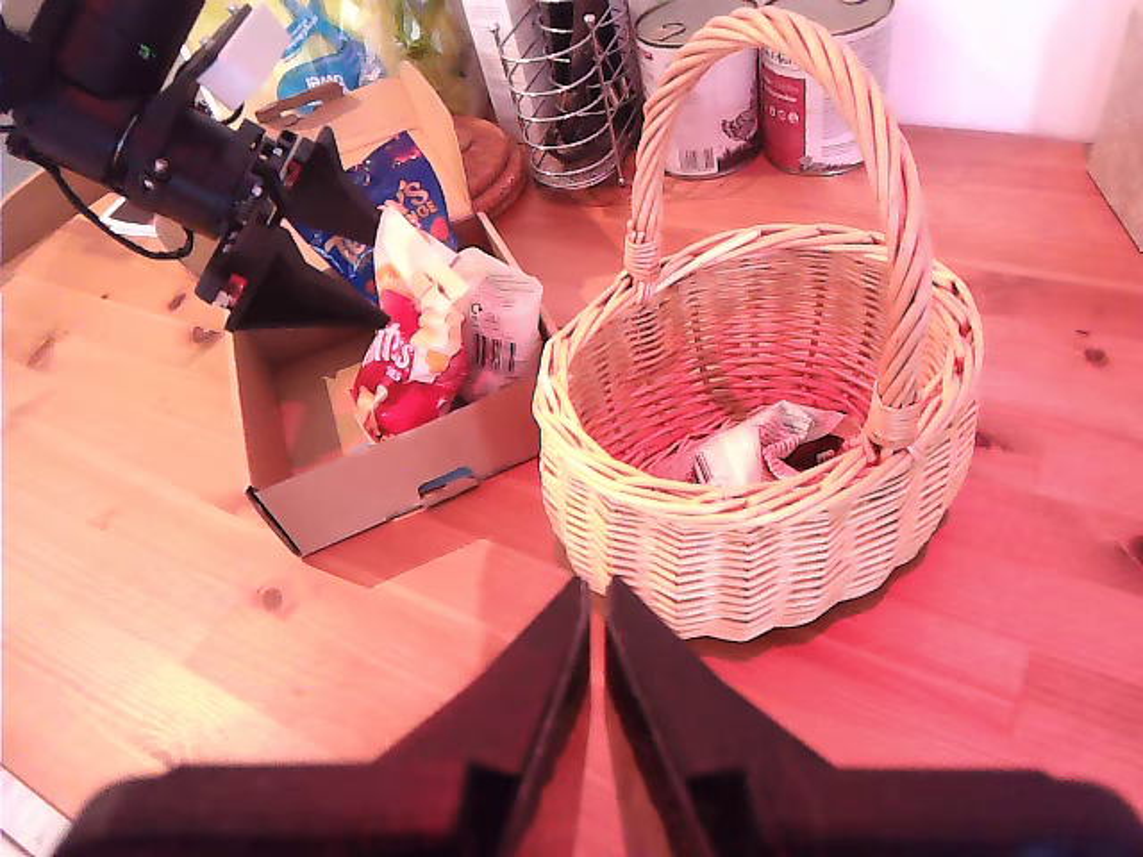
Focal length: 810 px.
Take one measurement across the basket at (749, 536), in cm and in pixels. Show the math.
True size ≈ 18.6 cm
Edge pixels: (619, 275), (976, 425)
Size in pixels = √((976 − 619)² + (425 − 275)²) = 387 px
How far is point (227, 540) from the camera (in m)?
0.52
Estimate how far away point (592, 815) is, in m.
0.37
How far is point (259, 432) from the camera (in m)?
0.52
